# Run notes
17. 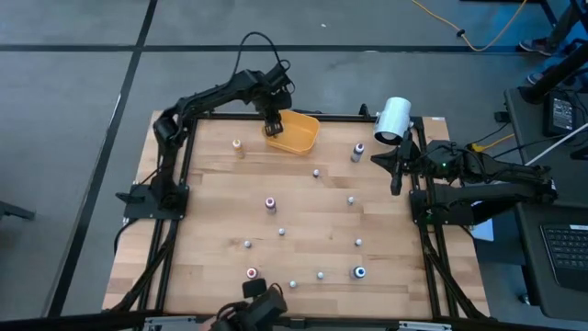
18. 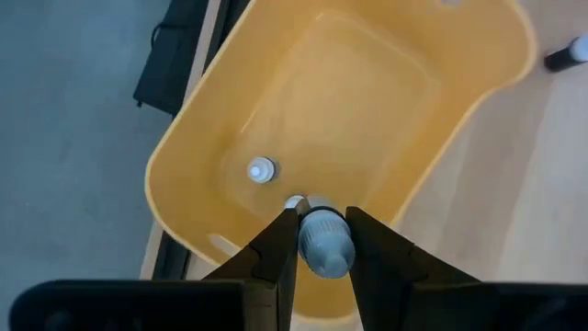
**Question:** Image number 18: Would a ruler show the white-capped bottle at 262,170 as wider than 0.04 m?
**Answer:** no

